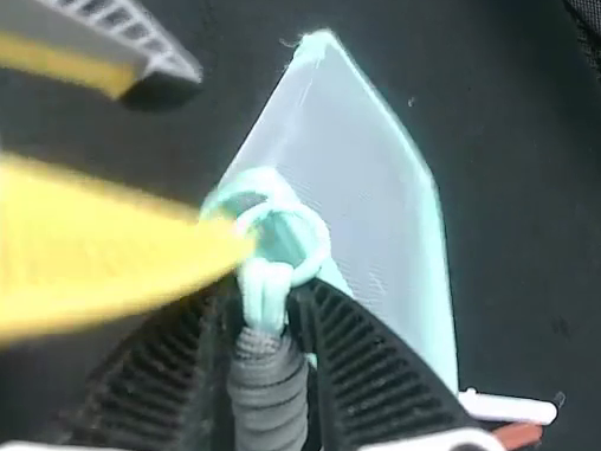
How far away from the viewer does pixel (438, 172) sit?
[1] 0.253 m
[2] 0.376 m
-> 2
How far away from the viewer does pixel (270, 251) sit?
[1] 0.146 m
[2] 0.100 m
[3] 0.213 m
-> 1
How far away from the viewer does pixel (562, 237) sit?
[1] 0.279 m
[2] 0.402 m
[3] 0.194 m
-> 2
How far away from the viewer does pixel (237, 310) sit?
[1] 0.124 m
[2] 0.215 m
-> 1
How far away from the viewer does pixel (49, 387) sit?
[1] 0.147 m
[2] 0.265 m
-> 2
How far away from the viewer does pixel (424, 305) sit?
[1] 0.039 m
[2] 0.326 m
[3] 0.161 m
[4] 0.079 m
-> 2
